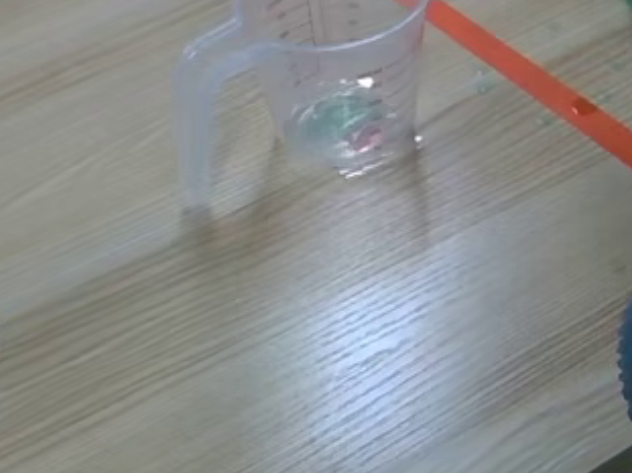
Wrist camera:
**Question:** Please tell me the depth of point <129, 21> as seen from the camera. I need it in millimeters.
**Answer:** 539 millimeters

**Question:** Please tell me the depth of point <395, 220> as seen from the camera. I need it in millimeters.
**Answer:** 395 millimeters

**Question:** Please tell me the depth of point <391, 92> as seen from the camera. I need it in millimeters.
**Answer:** 387 millimeters

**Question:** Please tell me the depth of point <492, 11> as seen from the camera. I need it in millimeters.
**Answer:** 505 millimeters

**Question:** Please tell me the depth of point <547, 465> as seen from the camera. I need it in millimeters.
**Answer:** 305 millimeters

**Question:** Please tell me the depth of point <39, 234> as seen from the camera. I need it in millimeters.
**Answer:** 408 millimeters

